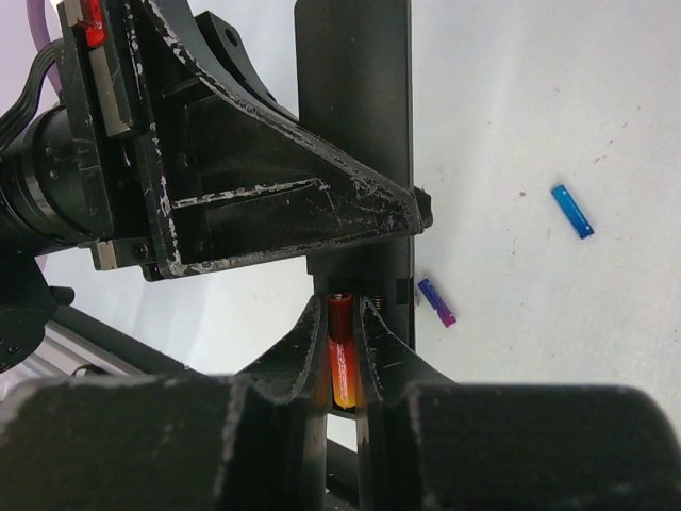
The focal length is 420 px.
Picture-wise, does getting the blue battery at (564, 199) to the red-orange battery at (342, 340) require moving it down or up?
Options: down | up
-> down
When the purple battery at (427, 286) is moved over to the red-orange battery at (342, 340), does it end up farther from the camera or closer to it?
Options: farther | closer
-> closer
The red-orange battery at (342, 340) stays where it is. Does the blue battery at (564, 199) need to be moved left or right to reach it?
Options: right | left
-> left
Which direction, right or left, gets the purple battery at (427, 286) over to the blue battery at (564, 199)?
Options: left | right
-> right
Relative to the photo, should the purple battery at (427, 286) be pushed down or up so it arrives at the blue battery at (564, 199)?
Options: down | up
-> up
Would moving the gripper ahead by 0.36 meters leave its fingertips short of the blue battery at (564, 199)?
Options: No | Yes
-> No
